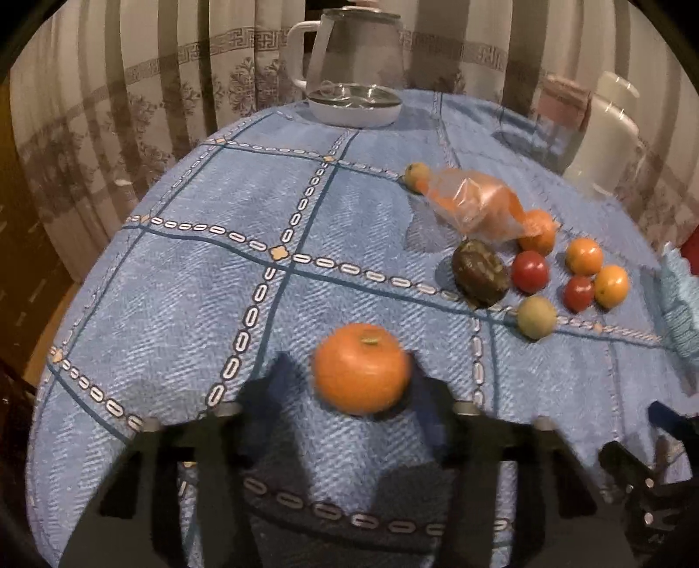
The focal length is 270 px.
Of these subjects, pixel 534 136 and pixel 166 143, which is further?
pixel 166 143

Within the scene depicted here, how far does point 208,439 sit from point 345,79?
0.555 metres

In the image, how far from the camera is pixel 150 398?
0.097m

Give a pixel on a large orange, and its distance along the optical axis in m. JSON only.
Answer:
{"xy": [362, 368], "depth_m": 0.097}

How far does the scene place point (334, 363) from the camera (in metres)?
0.102

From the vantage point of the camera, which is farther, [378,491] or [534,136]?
[534,136]

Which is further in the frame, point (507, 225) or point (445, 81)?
point (445, 81)

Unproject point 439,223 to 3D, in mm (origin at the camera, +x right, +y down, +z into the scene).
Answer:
(74, -51, 201)

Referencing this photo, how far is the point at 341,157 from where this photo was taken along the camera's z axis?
250 millimetres

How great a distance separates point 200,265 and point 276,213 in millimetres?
68

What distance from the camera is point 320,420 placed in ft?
0.351

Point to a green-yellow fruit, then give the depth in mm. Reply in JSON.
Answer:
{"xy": [536, 317], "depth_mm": 128}

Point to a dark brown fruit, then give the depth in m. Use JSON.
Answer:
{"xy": [479, 271], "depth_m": 0.141}

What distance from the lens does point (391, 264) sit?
6.66 inches

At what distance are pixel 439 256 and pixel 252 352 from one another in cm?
13.4

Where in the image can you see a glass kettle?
[355, 70]

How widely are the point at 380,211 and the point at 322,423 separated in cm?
15.6

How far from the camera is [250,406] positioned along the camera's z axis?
0.080 m

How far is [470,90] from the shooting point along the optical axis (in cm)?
37.9

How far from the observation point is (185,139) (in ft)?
1.869

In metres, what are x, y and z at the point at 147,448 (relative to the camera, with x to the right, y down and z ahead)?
(-0.058, 0.047, 0.052)
